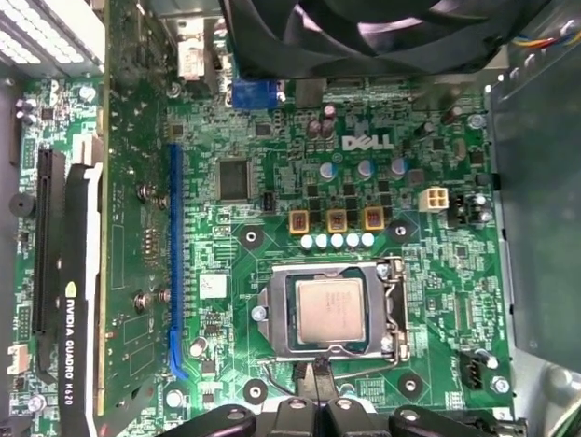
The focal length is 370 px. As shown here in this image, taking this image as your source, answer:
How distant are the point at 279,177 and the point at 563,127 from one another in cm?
12.6

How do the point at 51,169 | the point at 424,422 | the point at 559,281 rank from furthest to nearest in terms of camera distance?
1. the point at 51,169
2. the point at 559,281
3. the point at 424,422

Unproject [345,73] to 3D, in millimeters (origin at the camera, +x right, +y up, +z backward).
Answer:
(21, 56, -144)

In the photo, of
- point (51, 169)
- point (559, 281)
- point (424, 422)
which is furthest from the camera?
point (51, 169)

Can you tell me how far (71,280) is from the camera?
0.113 metres

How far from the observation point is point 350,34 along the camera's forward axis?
0.130 m

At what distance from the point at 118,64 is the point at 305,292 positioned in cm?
12.2

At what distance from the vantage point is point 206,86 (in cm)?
18.2

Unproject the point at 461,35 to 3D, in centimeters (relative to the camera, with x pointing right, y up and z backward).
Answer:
(5.9, 6.3, -12.8)

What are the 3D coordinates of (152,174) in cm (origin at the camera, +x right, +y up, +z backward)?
(-5.8, 1.8, -15.3)

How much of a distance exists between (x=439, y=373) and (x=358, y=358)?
1.63 inches

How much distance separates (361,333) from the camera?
0.175 m

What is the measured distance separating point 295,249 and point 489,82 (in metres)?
0.129

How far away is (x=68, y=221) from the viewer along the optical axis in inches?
4.57

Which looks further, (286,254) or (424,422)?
(286,254)

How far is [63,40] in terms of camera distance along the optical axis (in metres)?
0.167

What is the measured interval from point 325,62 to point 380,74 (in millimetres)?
23

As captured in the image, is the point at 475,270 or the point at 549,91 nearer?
the point at 549,91

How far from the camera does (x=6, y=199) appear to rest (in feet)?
0.606

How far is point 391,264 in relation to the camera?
18.2cm

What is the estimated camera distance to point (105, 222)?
11.4 cm

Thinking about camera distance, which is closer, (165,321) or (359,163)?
(165,321)

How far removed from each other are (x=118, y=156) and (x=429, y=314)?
0.155 m
